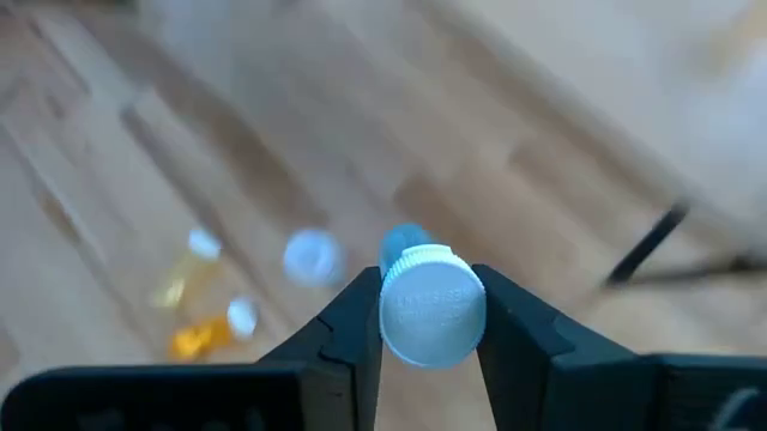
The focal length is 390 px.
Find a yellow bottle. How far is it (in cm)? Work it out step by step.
Position in the image: (195, 269)
Opposite edges: (171, 307), (213, 236)
Span in pixels = sqrt((213 - 171)**2 + (307 - 236)**2) = 82 px
Physical span ~ 6.7 cm
Distance from the camera = focal length * physical span / span in pixels = 390 * 6.7 / 82 = 31.9 cm
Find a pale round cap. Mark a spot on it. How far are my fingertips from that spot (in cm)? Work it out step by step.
Where the fingertips would meet: pixel (429, 282), depth ~ 10.9 cm
Pale round cap: pixel (433, 311), depth ~ 8.7 cm
Forward = object depth - fingertip depth = 8.7 - 10.9 = -2.2 cm
Right of the fingertips ~ -0.1 cm
Down from the fingertips ~ 0.3 cm
Total distance = sqrt(forward**2 + right**2 + down**2) = sqrt((-2.2)**2 + (-0.1)**2 + 0.3**2) = 2.2 cm
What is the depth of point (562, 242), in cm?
30.8
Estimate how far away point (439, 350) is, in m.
0.089
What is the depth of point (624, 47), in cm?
34.2
